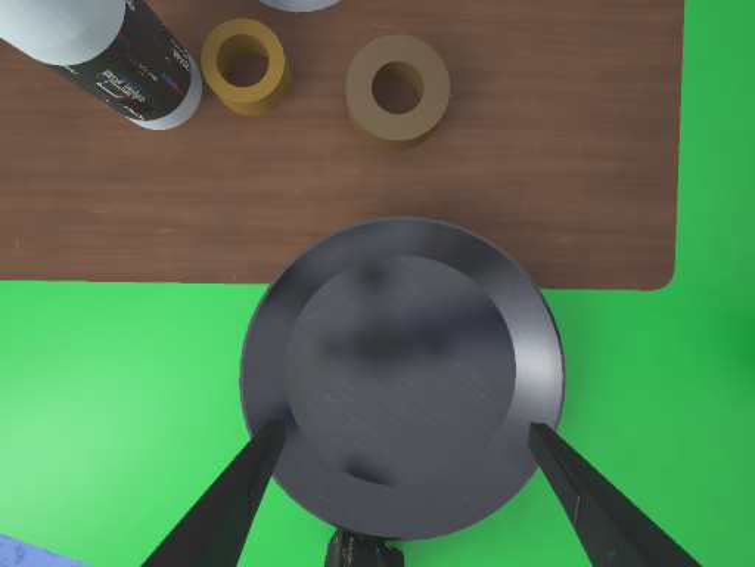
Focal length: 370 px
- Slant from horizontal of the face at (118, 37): 89°
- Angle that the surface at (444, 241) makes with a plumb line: 45°
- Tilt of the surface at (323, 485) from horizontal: 44°
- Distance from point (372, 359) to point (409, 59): 18.8 centimetres
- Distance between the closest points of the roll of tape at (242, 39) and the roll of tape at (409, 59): 3.8 centimetres
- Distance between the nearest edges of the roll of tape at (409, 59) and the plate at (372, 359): 4.8 centimetres
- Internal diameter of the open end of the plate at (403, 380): 19.3 centimetres
